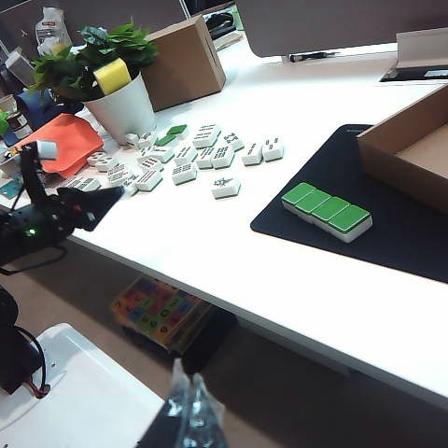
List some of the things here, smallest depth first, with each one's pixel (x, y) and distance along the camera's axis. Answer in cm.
- yellow sponge: [114, 76], 99.2 cm
- potted green plant: [68, 74], 100.7 cm
- white plant pot: [128, 110], 104.4 cm
- closed brown cardboard box: [187, 67], 111.8 cm
- white plastic bag: [51, 35], 166.3 cm

